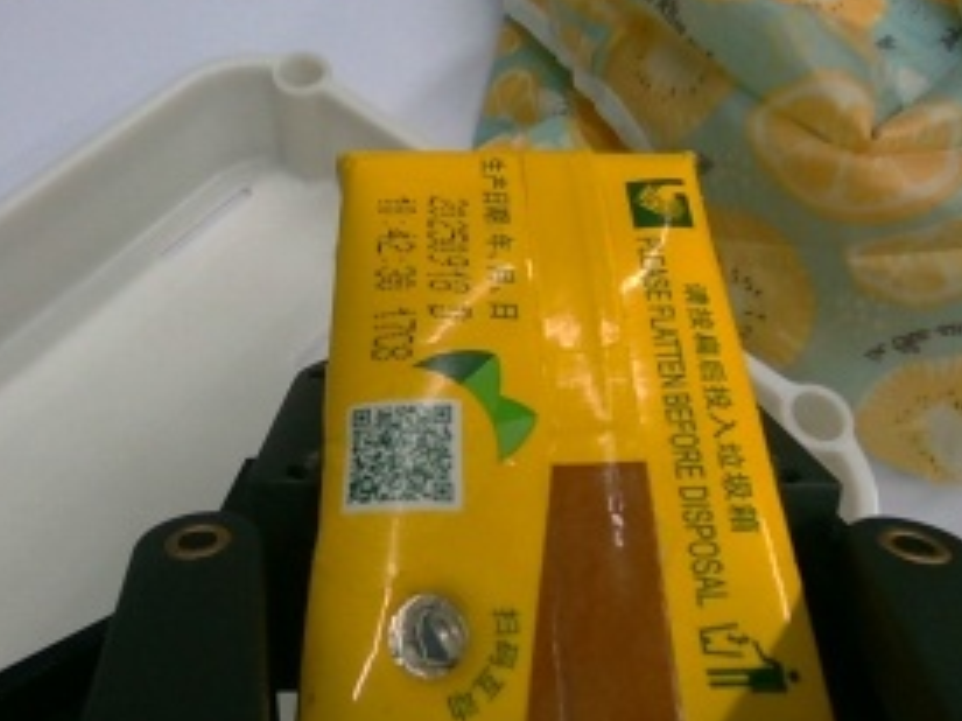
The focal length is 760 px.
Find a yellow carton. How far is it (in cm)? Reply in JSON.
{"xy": [561, 628], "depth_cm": 6.6}
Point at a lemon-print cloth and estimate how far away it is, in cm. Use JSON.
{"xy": [921, 106], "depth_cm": 16.5}
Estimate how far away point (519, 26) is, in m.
0.25
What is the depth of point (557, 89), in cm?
22.5
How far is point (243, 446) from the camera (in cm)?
19.9
